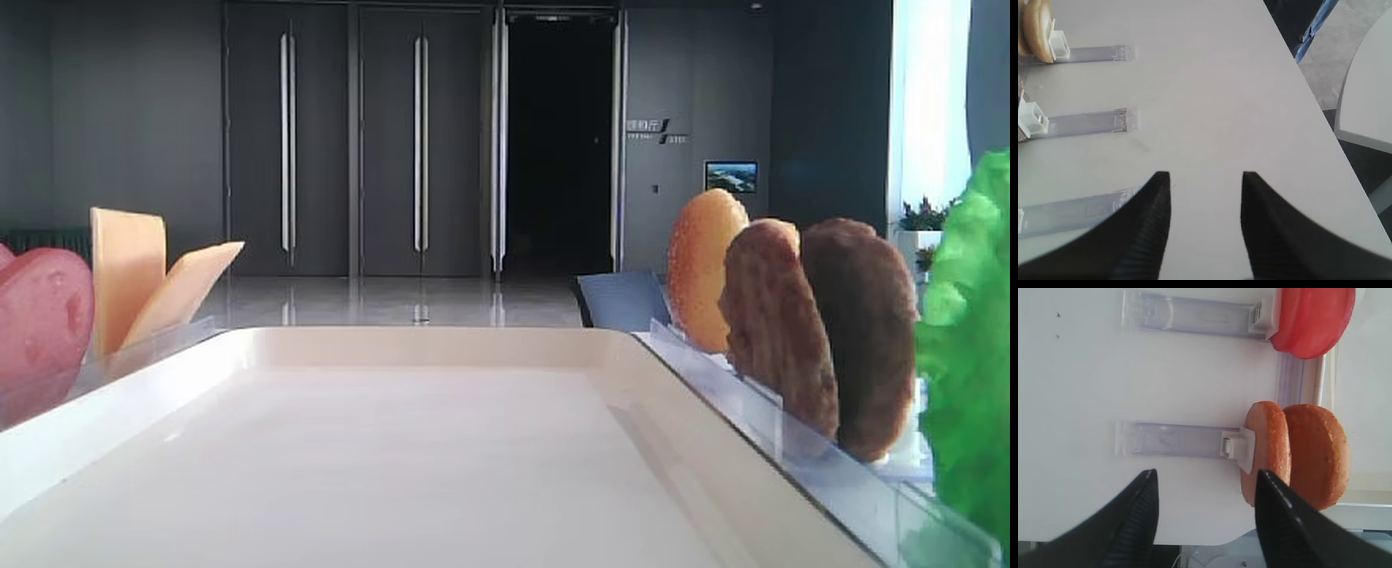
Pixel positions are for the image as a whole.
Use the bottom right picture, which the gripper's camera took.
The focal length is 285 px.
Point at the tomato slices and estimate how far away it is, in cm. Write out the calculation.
Position in the image: (1313, 317)
Edges: (1279, 312), (1347, 327)
Size in pixels = √((1347 − 1279)² + (327 − 312)²) = 70 px
True size ≈ 5.6 cm
Distance from the camera = focal length × true size ÷ size in pixels = 285 × 5.6 ÷ 70 = 22.8 cm
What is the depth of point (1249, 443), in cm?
25.2
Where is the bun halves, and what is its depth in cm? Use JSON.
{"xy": [1304, 457], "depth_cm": 24.1}
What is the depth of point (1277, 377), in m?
0.30
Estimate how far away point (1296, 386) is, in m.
0.31
